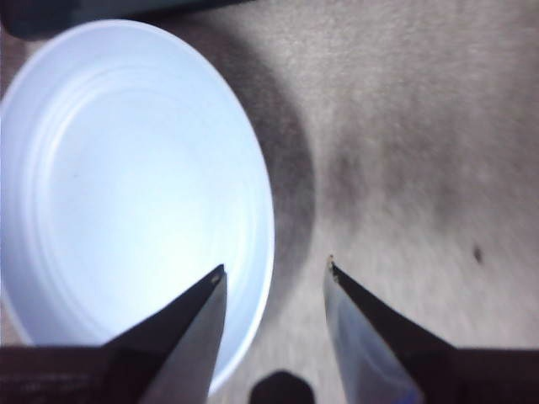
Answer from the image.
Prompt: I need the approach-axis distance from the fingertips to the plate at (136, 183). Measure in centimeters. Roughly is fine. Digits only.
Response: 11

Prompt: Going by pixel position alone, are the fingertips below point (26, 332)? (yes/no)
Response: no

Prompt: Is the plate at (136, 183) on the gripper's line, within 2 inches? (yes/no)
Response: no

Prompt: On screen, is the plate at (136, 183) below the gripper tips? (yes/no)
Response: no

